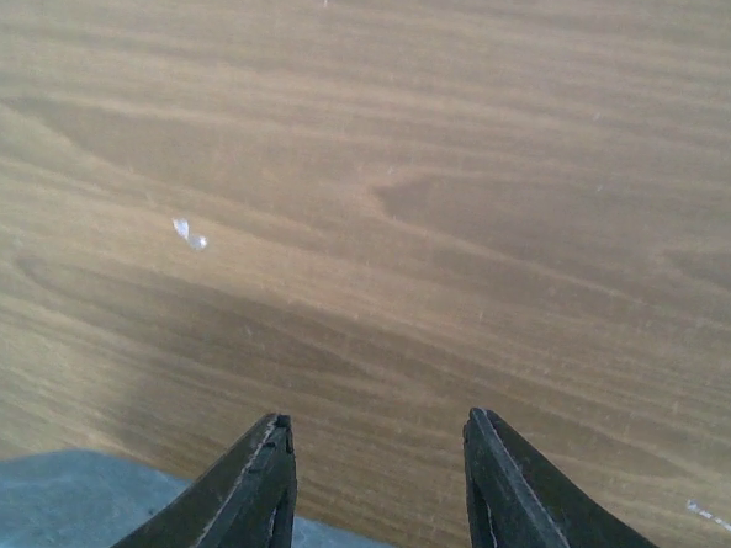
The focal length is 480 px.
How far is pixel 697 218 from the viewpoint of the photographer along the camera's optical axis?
0.558 ft

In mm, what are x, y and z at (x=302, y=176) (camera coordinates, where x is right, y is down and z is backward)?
(-26, -40, -198)

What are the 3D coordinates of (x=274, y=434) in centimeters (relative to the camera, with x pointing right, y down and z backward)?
(-1.6, 2.8, -8.5)

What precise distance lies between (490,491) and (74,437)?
0.169 m

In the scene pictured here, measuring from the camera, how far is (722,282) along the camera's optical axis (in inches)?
6.42

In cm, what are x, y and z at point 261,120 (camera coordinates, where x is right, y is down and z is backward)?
(-4.5, -6.6, -20.9)

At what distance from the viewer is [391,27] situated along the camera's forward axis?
0.694 ft

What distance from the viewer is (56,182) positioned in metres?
0.216

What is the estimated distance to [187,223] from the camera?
7.89 inches

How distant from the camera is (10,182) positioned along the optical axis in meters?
0.220

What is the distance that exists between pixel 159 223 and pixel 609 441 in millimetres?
189

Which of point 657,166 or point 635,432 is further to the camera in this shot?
point 657,166

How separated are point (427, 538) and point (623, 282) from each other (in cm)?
11.1

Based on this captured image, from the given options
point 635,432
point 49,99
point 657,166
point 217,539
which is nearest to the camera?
point 217,539

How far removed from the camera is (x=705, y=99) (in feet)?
0.595

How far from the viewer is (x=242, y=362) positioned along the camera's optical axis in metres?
0.181

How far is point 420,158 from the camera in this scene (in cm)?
19.3

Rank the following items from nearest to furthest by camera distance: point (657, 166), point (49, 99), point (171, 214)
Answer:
point (657, 166) → point (171, 214) → point (49, 99)

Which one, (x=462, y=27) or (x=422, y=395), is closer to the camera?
(x=422, y=395)

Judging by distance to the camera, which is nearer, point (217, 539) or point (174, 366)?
point (217, 539)

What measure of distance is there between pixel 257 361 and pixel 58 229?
0.109m

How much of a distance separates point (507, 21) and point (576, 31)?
0.029 metres

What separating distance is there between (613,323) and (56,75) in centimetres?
26.9
